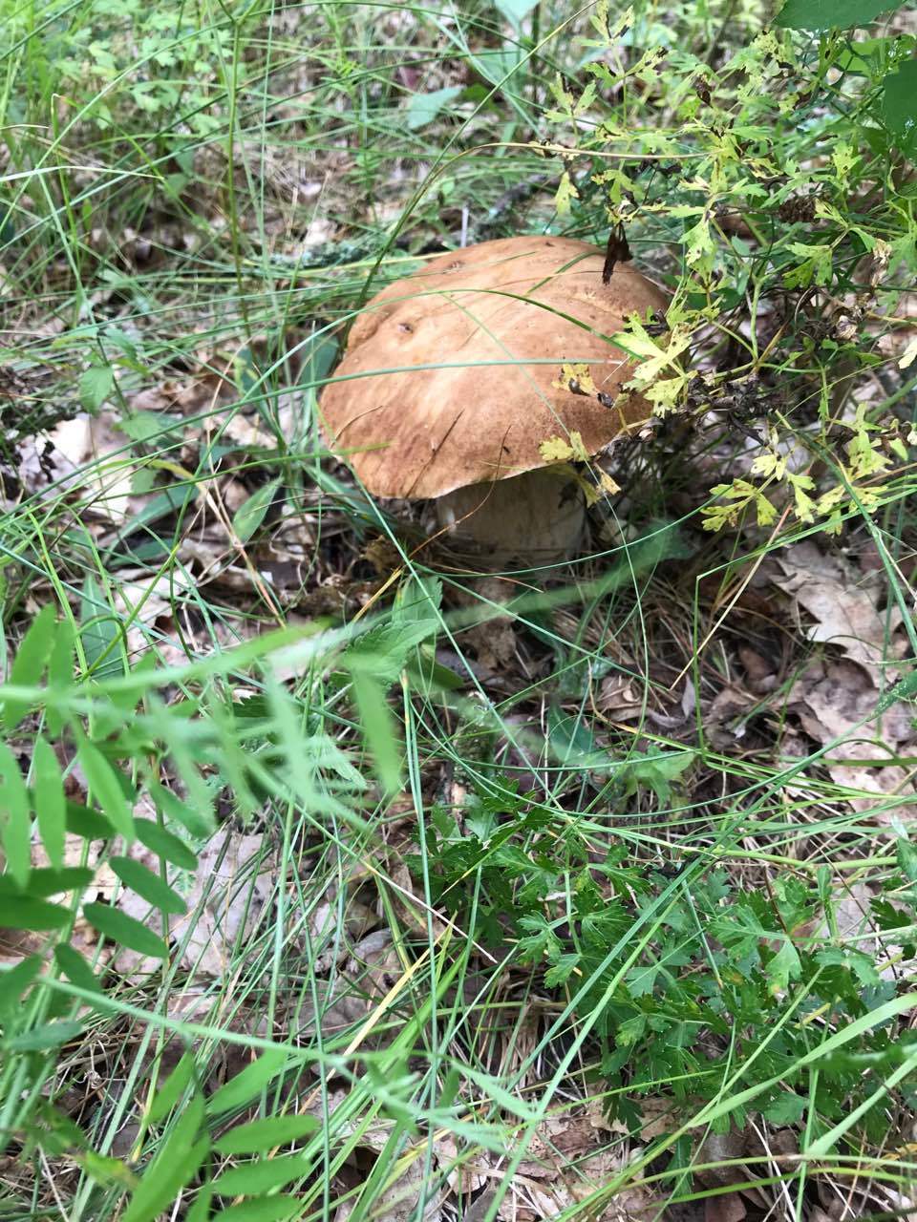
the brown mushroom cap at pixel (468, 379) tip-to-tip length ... 124 mm
